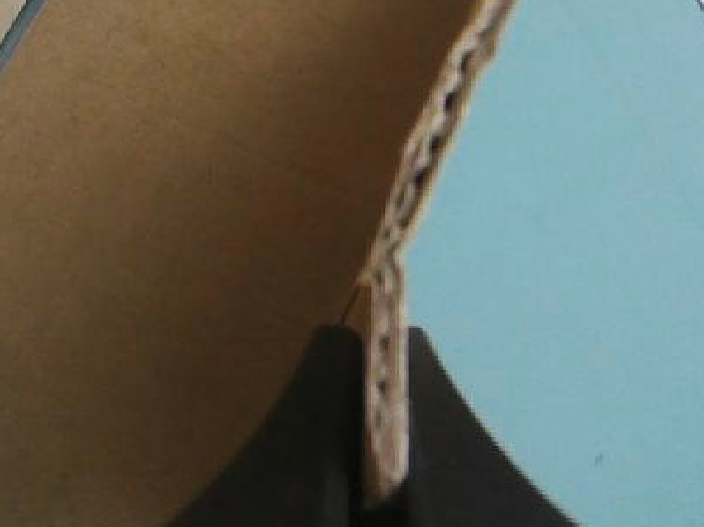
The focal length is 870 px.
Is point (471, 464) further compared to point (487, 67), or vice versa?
point (487, 67)

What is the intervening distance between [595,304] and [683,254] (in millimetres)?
44

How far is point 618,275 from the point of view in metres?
0.300

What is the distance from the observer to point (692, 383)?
1.035 feet

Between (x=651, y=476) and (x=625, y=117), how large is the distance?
0.403 ft

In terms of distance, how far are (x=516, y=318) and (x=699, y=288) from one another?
0.265ft

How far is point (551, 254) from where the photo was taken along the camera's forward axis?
0.942ft

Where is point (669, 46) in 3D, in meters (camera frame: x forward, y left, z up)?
(0.309, -0.115, 0.078)

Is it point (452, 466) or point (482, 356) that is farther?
point (482, 356)

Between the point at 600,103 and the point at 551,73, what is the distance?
23 mm

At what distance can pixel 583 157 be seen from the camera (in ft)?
0.959

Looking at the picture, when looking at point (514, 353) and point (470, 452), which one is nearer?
point (470, 452)

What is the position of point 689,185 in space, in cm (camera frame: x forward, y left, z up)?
(31.4, -12.2, 2.8)

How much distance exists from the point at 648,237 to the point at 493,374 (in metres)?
0.079

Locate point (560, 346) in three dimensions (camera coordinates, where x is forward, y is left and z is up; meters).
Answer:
(0.290, -0.068, -0.027)

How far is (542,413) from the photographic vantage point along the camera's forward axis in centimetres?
28.7

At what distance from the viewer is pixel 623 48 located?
0.983ft

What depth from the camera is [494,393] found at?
0.278 meters

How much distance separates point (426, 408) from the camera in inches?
3.83

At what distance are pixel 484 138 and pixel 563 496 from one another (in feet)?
0.385

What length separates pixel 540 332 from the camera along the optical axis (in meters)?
0.286
